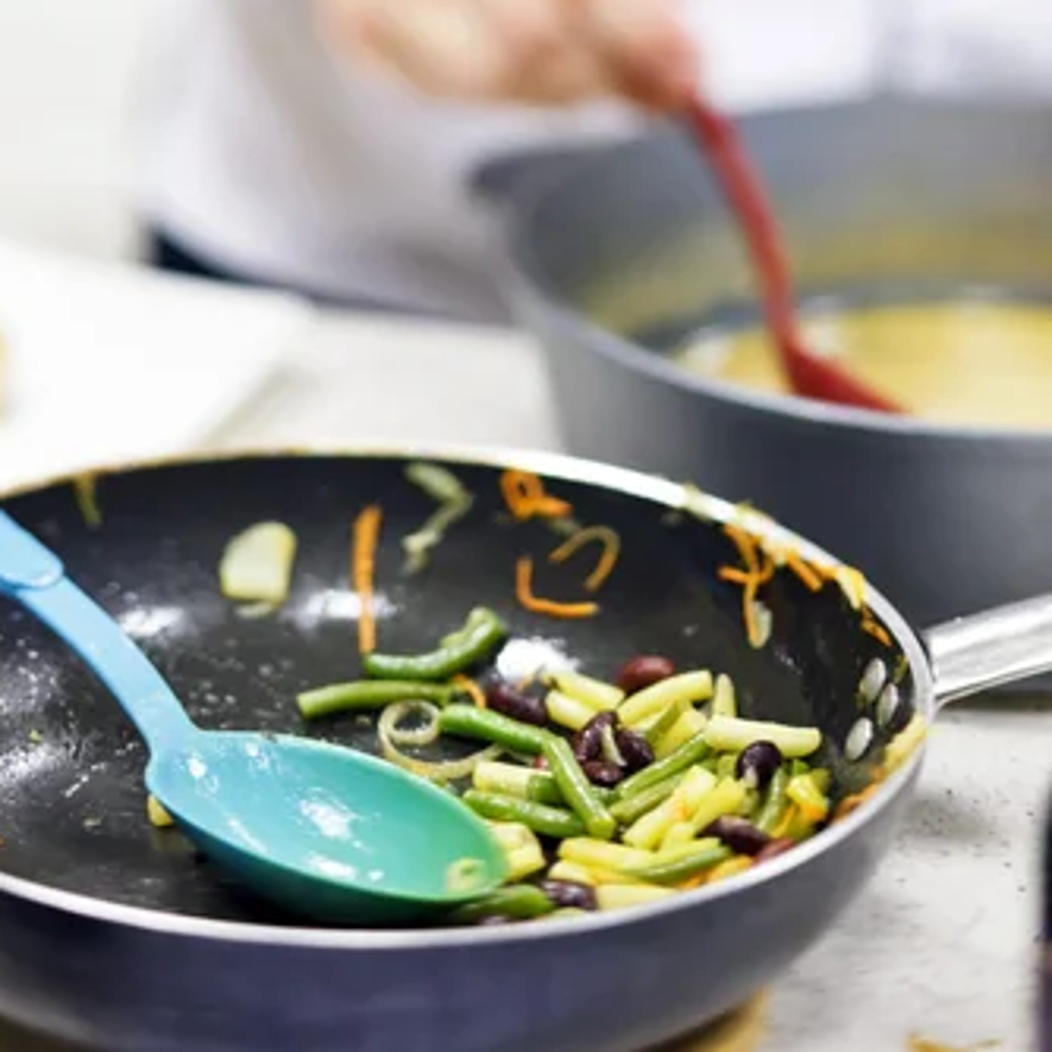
- For a two-finger grasp, how wide is the green bean near (366, 697)? [inches]
- 0.3 inches
- For a two-finger grasp, how wide is the sliced onion near (420, 738)? [inches]
- 0.7 inches
- Estimate, in the real 3D scene, the distance from the shredded carrot near (366, 577) to the sliced onion near (420, 738). [inches]
- 3.1 inches
- Give the 3D distance separating the blue silicone spoon near (193, 770) and the green bean near (366, 697). [inches]
- 3.4 inches
